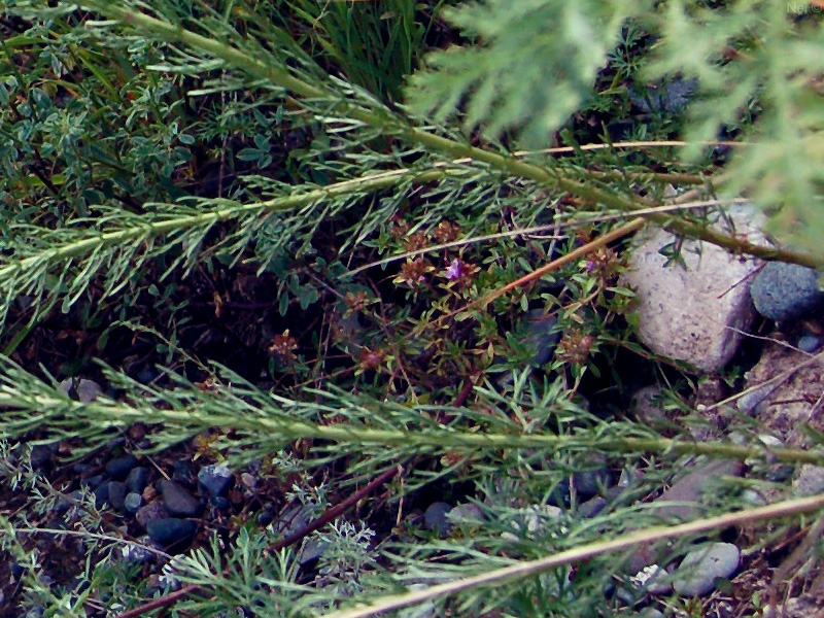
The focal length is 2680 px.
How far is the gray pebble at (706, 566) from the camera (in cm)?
96.7
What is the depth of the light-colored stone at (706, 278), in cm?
101.9
